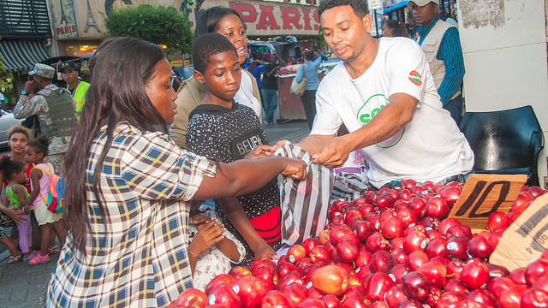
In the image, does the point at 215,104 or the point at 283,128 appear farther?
the point at 283,128

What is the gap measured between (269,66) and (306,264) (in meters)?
12.3

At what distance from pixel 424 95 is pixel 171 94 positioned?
5.89 feet

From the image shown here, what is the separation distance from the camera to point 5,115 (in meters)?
14.5

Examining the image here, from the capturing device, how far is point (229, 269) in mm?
2326

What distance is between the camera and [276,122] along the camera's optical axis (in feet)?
47.5

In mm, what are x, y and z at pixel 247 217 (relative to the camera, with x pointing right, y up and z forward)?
(-154, -364, 2432)

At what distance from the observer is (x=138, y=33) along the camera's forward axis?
1005 inches

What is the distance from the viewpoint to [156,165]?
1.64 metres

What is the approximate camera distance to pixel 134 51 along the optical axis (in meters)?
1.81

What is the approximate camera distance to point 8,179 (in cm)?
546

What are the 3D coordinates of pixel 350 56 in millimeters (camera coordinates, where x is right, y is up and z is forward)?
(515, 654, 2865)

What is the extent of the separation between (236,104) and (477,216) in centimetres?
155

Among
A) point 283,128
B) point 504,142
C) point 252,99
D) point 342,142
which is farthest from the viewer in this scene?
point 283,128

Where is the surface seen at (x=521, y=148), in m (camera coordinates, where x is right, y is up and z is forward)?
(2.32, 0.05, 4.00)

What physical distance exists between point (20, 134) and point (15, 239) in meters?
1.43

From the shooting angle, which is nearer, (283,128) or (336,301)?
(336,301)

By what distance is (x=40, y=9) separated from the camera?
25766mm

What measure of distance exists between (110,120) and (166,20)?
26.5m

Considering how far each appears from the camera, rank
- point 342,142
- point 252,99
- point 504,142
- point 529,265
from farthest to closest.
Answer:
point 504,142 > point 252,99 > point 342,142 > point 529,265

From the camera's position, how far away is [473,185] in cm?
197

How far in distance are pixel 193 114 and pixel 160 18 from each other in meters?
25.5

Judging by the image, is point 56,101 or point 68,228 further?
point 56,101
